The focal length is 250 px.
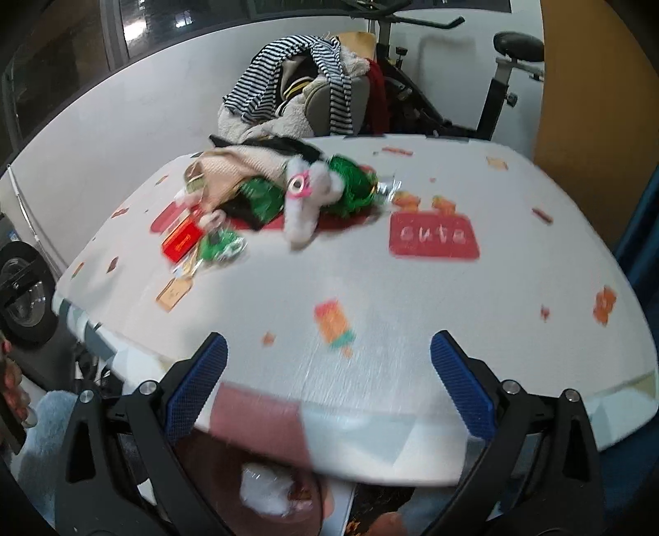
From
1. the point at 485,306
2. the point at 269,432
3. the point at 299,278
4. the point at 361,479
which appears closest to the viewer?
the point at 361,479

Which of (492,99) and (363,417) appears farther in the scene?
(492,99)

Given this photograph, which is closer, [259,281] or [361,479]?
[361,479]

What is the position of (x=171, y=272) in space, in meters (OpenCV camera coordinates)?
(-0.194, 0.010, 0.268)

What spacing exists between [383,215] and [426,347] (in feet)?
0.538

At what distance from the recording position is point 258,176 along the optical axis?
30.3cm

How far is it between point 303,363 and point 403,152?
390 mm

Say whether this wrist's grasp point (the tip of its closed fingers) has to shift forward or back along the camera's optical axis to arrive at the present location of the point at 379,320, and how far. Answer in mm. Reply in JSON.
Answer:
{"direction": "forward", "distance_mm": 60}

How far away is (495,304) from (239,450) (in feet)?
0.757

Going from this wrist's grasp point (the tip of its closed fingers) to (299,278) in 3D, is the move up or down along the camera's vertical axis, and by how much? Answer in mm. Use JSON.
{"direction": "up", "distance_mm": 23}

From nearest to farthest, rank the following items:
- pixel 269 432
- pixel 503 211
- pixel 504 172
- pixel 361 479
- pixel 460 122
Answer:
pixel 361 479 → pixel 269 432 → pixel 503 211 → pixel 504 172 → pixel 460 122

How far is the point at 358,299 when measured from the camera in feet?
0.676

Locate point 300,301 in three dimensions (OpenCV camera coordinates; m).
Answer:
(-0.025, 0.031, 0.214)

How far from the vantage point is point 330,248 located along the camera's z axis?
25.5 cm

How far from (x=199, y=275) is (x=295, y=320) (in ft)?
0.443

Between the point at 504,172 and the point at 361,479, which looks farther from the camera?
the point at 504,172

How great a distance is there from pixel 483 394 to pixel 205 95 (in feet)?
4.274

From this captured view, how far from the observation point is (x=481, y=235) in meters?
0.237

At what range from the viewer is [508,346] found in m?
0.149

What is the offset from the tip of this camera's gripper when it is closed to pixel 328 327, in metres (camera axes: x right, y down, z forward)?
(-0.002, 0.012, 0.063)

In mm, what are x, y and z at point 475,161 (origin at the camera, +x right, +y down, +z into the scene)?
(257, -182, 369)

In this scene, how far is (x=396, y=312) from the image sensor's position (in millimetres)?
191

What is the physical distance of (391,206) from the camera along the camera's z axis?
0.293 metres

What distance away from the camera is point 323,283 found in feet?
0.732

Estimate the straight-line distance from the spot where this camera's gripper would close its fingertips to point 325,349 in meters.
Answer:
0.056

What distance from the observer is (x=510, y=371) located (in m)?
0.136

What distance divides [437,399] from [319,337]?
9.7cm
